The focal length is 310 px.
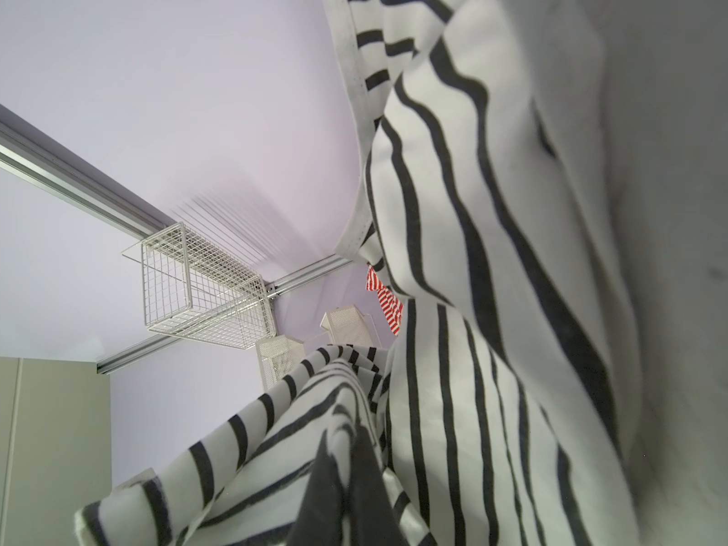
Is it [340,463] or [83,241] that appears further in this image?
[83,241]

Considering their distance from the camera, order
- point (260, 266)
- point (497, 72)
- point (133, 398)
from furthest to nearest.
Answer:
point (133, 398) → point (260, 266) → point (497, 72)

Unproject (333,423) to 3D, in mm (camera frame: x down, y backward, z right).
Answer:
(43, -94, -10)

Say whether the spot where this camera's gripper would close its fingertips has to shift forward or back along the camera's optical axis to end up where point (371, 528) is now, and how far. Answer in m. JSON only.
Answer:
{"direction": "back", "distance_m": 0.036}

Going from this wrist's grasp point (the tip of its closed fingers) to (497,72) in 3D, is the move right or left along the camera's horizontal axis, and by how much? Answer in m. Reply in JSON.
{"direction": "right", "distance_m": 0.034}

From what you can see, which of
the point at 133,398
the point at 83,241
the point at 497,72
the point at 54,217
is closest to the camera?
the point at 497,72

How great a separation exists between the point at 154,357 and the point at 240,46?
855 mm

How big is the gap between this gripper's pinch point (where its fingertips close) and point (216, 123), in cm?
44.1

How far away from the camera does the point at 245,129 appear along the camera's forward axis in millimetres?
432

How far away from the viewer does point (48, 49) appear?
27.8 centimetres

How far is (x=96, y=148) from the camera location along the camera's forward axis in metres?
0.372

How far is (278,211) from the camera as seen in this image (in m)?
0.612

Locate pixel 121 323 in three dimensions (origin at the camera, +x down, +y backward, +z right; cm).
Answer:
(11.7, -72.9, -61.0)

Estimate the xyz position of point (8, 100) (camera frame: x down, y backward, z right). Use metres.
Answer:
(-0.170, -0.296, -0.376)

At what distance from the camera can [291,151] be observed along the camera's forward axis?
49.6 cm

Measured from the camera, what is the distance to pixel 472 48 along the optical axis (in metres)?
0.072

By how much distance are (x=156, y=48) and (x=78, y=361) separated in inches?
36.26

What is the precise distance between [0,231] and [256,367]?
53.4 centimetres

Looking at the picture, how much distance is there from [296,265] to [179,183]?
39.5 centimetres

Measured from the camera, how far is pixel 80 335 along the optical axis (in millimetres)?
712

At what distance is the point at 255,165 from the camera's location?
493 mm

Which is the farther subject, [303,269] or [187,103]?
[303,269]

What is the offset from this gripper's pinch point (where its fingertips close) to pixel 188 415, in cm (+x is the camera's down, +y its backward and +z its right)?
(30.7, -70.1, -46.8)

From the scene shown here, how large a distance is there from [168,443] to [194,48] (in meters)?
0.876

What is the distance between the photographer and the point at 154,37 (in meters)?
0.305

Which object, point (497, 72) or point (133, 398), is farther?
point (133, 398)

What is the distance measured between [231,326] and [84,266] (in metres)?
0.367
